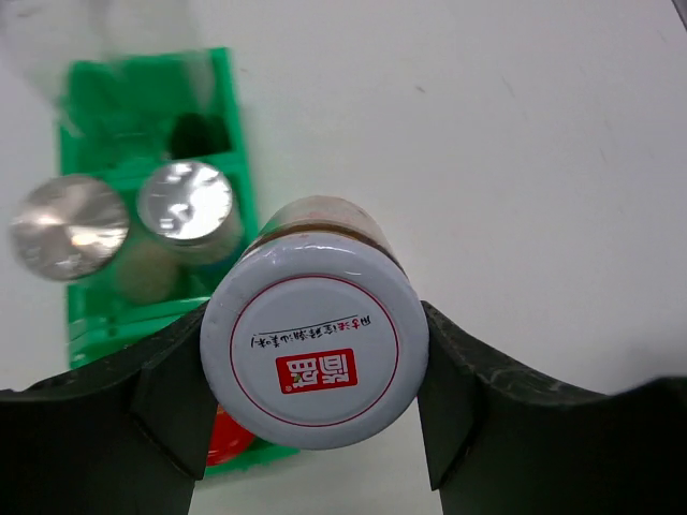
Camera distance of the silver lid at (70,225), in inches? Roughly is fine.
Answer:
10 in.
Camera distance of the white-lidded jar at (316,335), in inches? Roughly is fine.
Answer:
4 in.
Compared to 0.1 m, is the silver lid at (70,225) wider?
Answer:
No.
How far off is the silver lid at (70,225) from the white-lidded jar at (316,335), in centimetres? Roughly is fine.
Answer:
22 cm.
